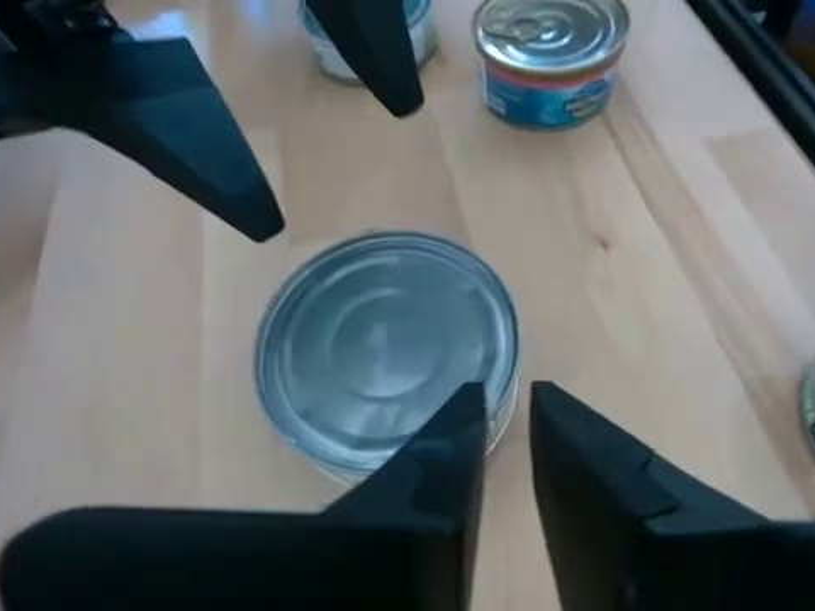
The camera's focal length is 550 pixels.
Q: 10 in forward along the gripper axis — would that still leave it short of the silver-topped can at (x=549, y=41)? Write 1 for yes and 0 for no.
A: 0
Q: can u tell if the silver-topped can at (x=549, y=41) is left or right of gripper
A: right
